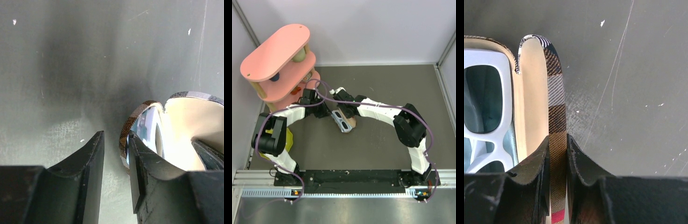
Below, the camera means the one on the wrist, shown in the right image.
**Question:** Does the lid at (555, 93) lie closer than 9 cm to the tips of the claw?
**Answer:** Yes

